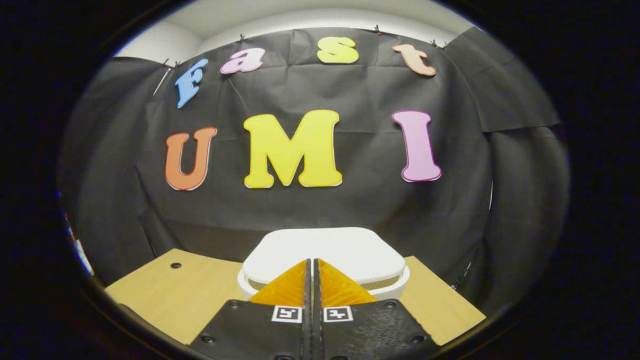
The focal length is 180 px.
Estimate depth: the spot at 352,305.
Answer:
2.7 in
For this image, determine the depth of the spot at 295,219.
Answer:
23.1 in
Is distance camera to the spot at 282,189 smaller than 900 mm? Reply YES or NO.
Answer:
YES
